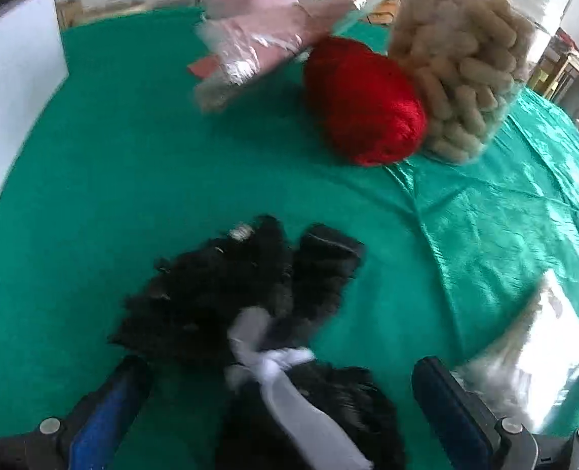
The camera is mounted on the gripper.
Prompt: Is the green tablecloth located at <83, 184> set back farther from the camera than the white ribbon located at <301, 407>? True or false?
Response: true

Prompt: Which is nearer in depth, the pink packet located at <260, 32> or the spot at <76, 128>? Use a full sentence.
Response: Of the pink packet located at <260, 32> and the spot at <76, 128>, the camera is closer to the pink packet located at <260, 32>.

Prompt: Estimate the camera's range to the red yarn ball located at <364, 101>. A rough figure will do. Use a full sentence.
Response: In camera coordinates, the red yarn ball located at <364, 101> has a depth of 15 cm.

Prompt: Looking at this photo, what's the depth of the spot at <106, 361>? A rough figure will do. Use a full sentence.
Response: In camera coordinates, the spot at <106, 361> has a depth of 10 cm.

Prompt: Please compute the straight-line distance between the red yarn ball located at <364, 101> and the green tablecloth located at <83, 184>. A rough figure will do. Use a full sentence.
Response: A straight line from the red yarn ball located at <364, 101> to the green tablecloth located at <83, 184> would be 15 cm long.

Prompt: From where this photo was taken, how far away is the spot at <442, 170>? A rough figure will do. Use a full sentence.
Response: The spot at <442, 170> lies at roughly 20 cm from the camera.

